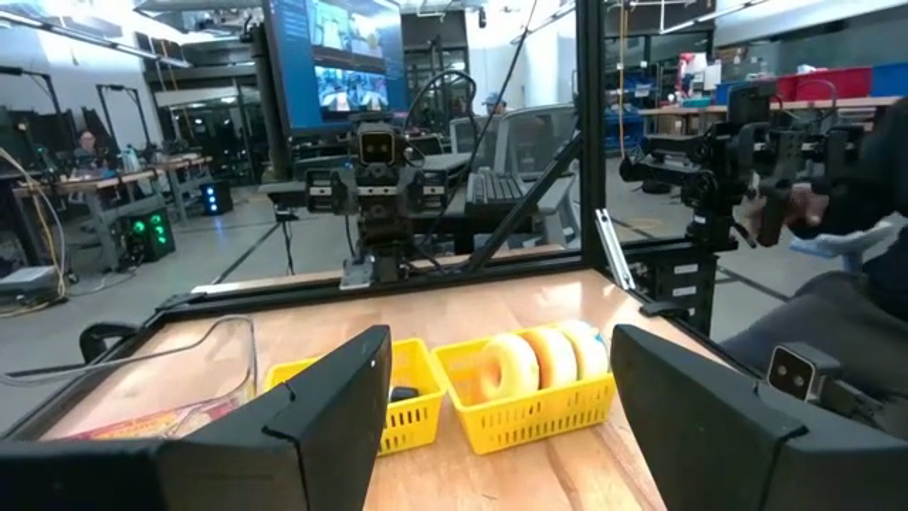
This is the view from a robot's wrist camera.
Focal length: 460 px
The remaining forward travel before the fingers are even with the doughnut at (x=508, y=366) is 10.6 inches.
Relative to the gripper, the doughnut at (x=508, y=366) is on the right.
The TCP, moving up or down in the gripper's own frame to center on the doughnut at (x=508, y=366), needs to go 7.2 inches down.
